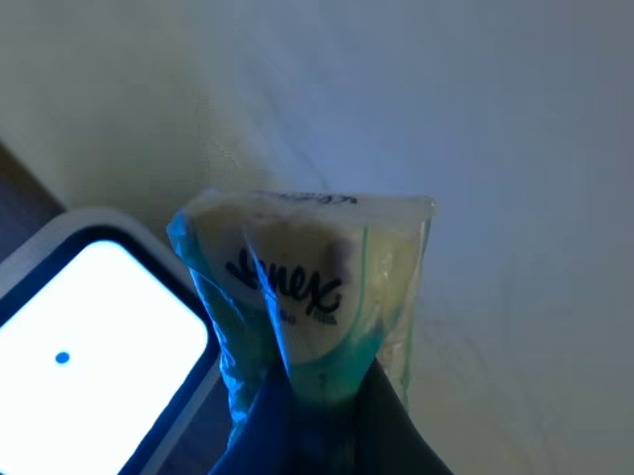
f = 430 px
- how far away is the spot at pixel [245, 74] from the camera in this shot
I need it in mm. A rough figure will do. Spell it out.
- One hundred eighty-five millimetres.
- distance from the spot at pixel [123, 326] to the spot at pixel [429, 401], in mm? A rough figure will do. Spell it out.
- One hundred seventy-three millimetres.
- Is the spot at pixel [597, 445] set back farther from the camera than the spot at pixel [98, 370]?
- Yes.
- Which is at a greater distance from the camera, the spot at pixel [429, 401] or the spot at pixel [523, 244]?
- The spot at pixel [429, 401].
- How far away does the spot at pixel [175, 31] sit from the point where this was shot, in mm? A rough figure will do. Spell it out.
- One hundred eighty-two millimetres.
- Any idea how far the spot at pixel [98, 370] is from the spot at pixel [597, 445], in mm? A rough figure will do. Spell it out.
- Two hundred fifty-six millimetres.
- What depth would a depth sensor at the camera report for the spot at pixel [123, 326], in mm? A rough figure will do. Spell it out.
- One hundred sixty millimetres.
